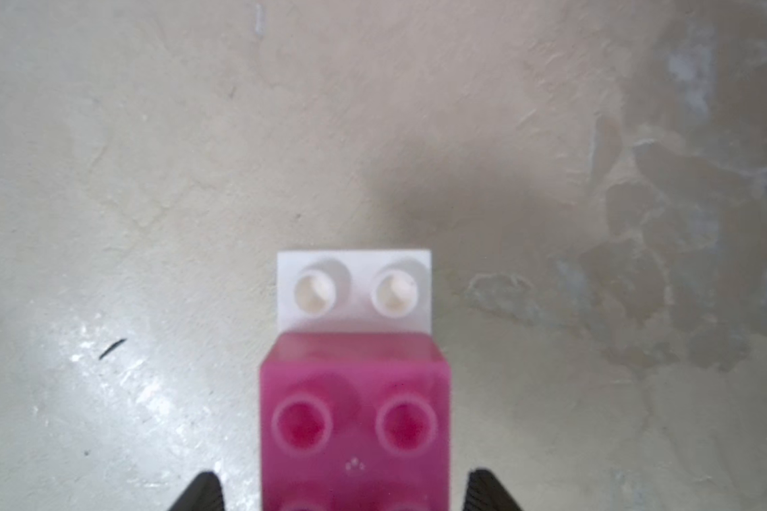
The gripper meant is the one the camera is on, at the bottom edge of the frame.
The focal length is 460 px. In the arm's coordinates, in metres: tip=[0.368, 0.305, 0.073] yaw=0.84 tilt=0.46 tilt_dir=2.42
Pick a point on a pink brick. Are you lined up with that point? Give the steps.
Pink brick: at (355, 454)
Going straight down, the gripper lands at: (346, 504)
Gap right in the picture ≈ 0.002 m
Gap up in the picture ≈ 0.019 m
Picture right, in the arm's axes = (cos(yaw), sin(yaw)) = (cos(0.84), sin(0.84)) = (0.667, 0.745)
Picture up, in the arm's axes = (-sin(yaw), cos(yaw)) = (-0.745, 0.667)
Move = gap right · picture right + gap up · picture up = 0.002 · (0.667, 0.745) + 0.019 · (-0.745, 0.667) = (-0.013, 0.014) m
Target = tip + move = (0.368, 0.305) + (-0.013, 0.014) = (0.355, 0.319) m
Length of the move = √((-0.013)² + 0.014²) = 0.019 m
Lined up (within 0.02 m)? 0.019 < 0.02, so yes
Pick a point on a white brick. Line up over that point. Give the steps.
White brick: at (355, 286)
Going straight down, the gripper lands at: (346, 504)
Gap right in the picture ≈ 0.002 m
Gap up in the picture ≈ 0.043 m
Picture right, in the arm's axes = (cos(yaw), sin(yaw)) = (cos(0.84), sin(0.84)) = (0.667, 0.745)
Picture up, in the arm's axes = (-sin(yaw), cos(yaw)) = (-0.745, 0.667)
Move = gap right · picture right + gap up · picture up = 0.002 · (0.667, 0.745) + 0.043 · (-0.745, 0.667) = (-0.031, 0.030) m
Target = tip + move = (0.368, 0.305) + (-0.031, 0.030) = (0.337, 0.335) m
Length of the move = √((-0.031)² + 0.030²) = 0.043 m
Already lined up (within 0.02 m)? 0.043 ≥ 0.02, so no
